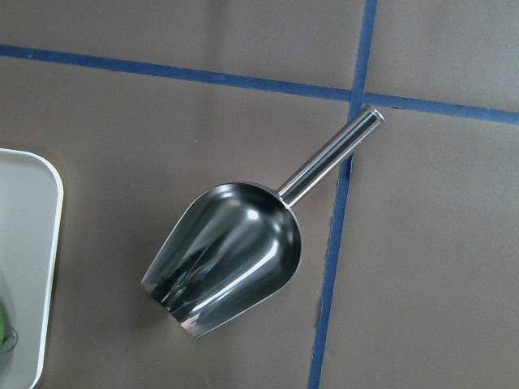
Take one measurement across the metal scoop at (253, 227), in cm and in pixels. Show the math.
Physical span: about 23.3 cm
Edge pixels: (170, 311), (373, 108)
Apparent span = sqrt((373 - 170)^2 + (311 - 108)^2) = 287 px
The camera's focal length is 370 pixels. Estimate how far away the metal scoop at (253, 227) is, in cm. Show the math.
Distance from the camera = focal length * physical span / apparent span = 370 * 23.3 / 287 = 30.0 cm
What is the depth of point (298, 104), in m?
0.327
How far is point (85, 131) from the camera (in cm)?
33.2
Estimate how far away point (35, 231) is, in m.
0.332
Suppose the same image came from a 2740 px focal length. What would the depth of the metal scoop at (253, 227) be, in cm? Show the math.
Distance from the camera = focal length * physical span / apparent span = 2740 * 23.3 / 287 = 222.4 cm
